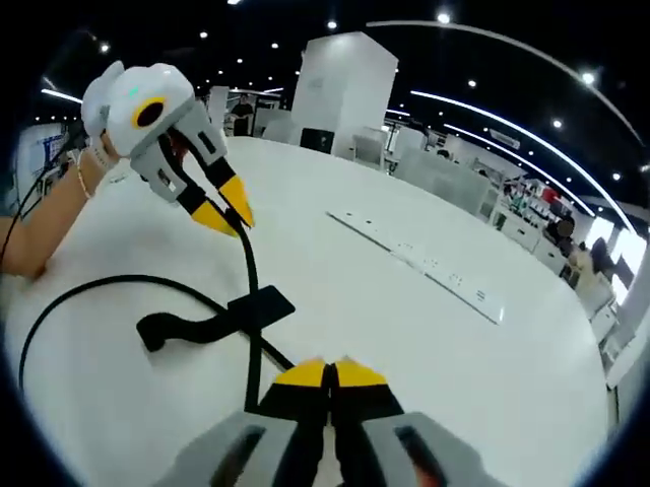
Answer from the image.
How far away does point [232, 97] sit from the point where this was shot?
Options: 1411.3 inches | 752.1 inches | 213.6 inches | 400.8 inches
213.6 inches
Point [235, 224] nearer to the lens than point [364, 224]?
Options: No | Yes
Yes
Compute the norm of the vector from point [400, 134] to point [235, 224].
Options: 185.6 inches | 94.8 inches | 48.4 inches | 24.7 inches
94.8 inches
Work out how far point [497, 165] is from the camera's viewpoint.
Options: 232.7 inches | 163.6 inches
163.6 inches
What's the distance to point [400, 134] from the camera position?
Options: 77.4 inches | 159.9 inches
77.4 inches
Camera distance of point [463, 321]?
Options: 13.0 inches | 22.5 inches | 7.5 inches | 39.0 inches
7.5 inches
